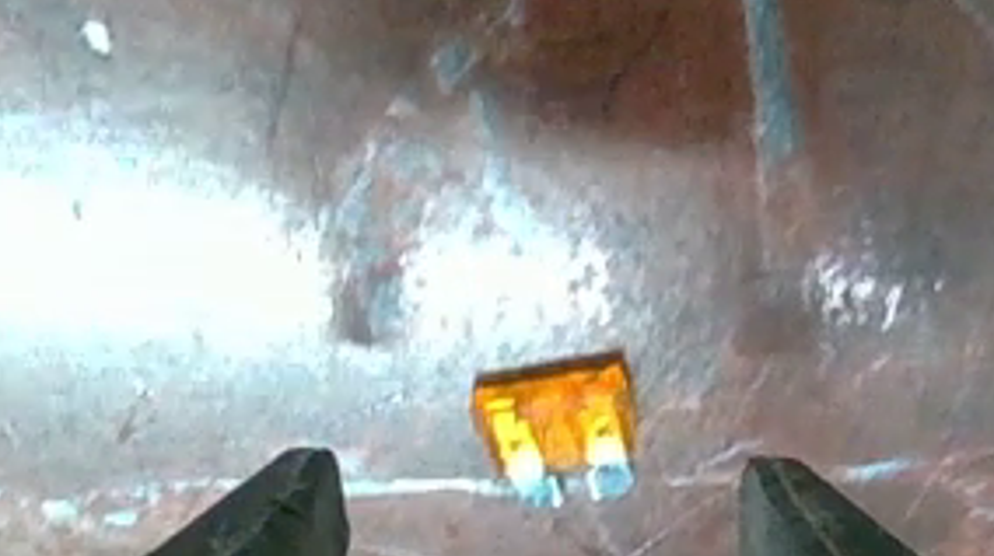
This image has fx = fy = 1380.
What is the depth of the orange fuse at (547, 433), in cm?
16.6
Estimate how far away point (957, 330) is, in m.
0.16
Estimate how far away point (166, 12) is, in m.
0.14
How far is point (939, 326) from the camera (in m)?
0.16
